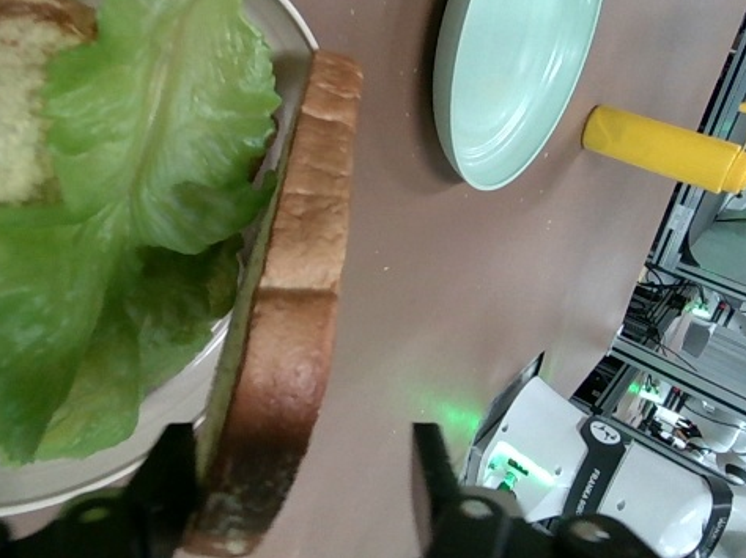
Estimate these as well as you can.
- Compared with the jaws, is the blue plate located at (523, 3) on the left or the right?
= right
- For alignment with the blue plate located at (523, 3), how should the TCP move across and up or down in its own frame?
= right: 12.8 centimeters / up: 18.3 centimeters
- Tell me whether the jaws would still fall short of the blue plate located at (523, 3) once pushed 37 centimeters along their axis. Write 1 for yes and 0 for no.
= 0
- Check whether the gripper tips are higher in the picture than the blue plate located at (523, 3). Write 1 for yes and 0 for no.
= 0
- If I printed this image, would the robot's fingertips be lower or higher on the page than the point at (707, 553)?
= higher
